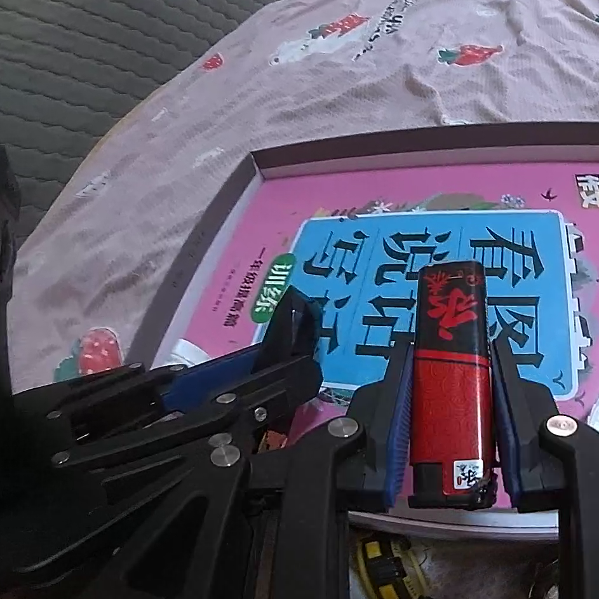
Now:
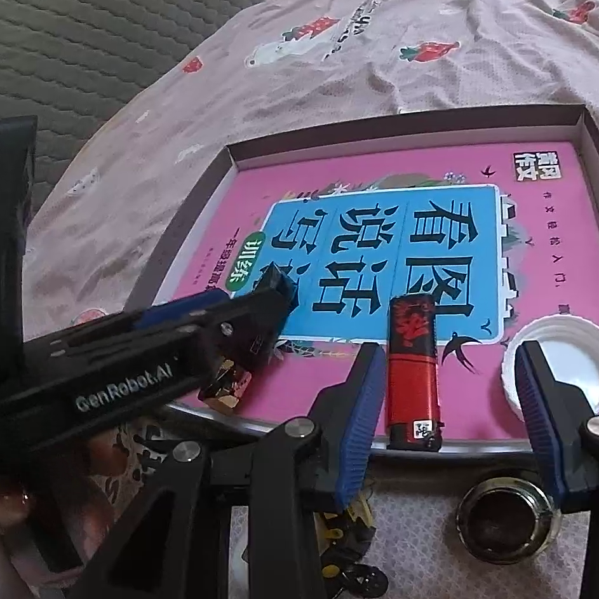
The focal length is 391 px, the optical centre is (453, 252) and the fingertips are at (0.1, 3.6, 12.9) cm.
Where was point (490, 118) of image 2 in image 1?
[548, 134]
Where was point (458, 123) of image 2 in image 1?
[513, 138]
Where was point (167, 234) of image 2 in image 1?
[184, 249]
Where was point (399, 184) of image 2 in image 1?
[450, 205]
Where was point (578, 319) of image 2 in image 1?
out of view
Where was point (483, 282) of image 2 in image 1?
[552, 327]
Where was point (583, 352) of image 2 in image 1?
out of view
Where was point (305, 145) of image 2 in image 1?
[339, 155]
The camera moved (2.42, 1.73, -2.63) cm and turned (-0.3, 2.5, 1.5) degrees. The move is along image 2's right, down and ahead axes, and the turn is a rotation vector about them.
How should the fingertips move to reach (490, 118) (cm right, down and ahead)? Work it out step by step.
Match in image 1: (548, 134)
Lens distortion: too large to triangulate
Depth by eye ≈ 27.1 cm
Right of the camera ≈ 2.6 cm
Down from the camera ≈ -9.7 cm
From the fingertips = (right, down, depth) - fingertips = (2.6, -9.7, 27.1) - (0.1, 3.6, 12.9) = (2.5, -13.3, 14.2) cm
If I closed now, would that point be between the fingertips? no
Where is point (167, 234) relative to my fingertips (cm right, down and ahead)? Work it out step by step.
Match in image 1: (184, 249)
Lens distortion: too large to triangulate
Depth by eye ≈ 23.0 cm
Right of the camera ≈ -21.0 cm
Down from the camera ≈ -1.3 cm
From the fingertips = (right, down, depth) - fingertips = (-21.0, -1.3, 23.0) - (0.1, 3.6, 12.9) = (-21.1, -4.9, 10.1) cm
If I closed now, would that point be between the fingertips? no
